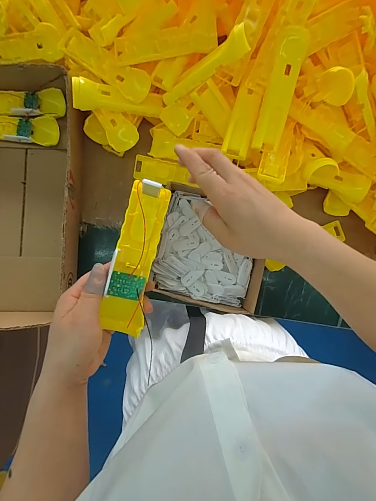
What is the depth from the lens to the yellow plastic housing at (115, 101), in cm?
47.2
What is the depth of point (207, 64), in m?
0.41
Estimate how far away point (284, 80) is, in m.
0.40
